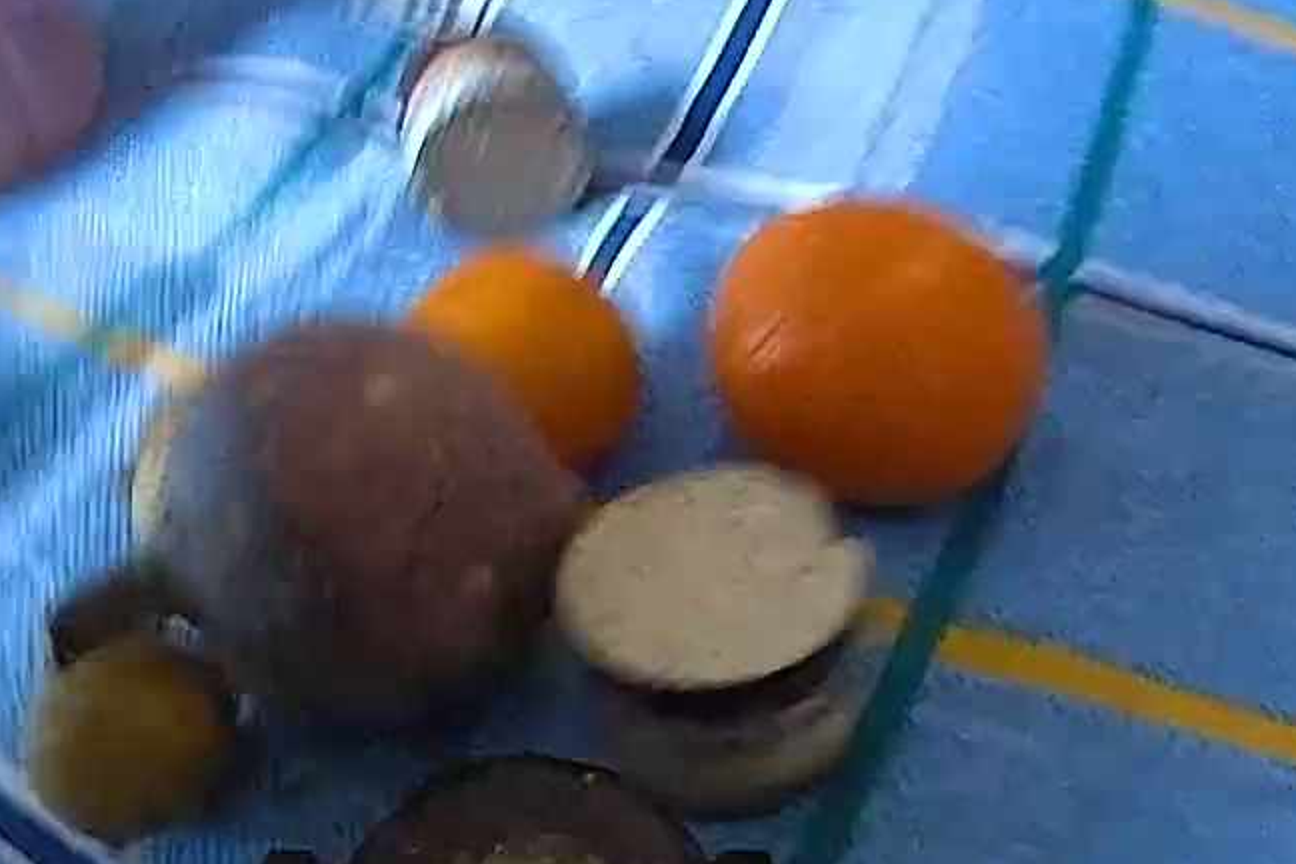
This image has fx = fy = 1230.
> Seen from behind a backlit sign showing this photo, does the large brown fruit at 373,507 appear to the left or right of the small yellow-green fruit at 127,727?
left
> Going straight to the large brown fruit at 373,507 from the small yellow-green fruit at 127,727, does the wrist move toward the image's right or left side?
right
